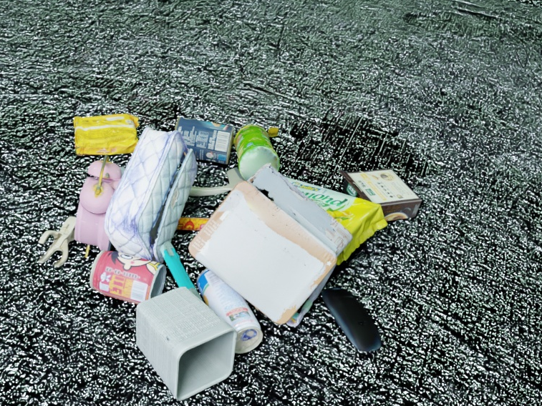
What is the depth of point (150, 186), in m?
0.95
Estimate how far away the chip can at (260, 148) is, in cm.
121.5
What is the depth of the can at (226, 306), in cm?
93.9
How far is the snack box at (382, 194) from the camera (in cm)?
124.3
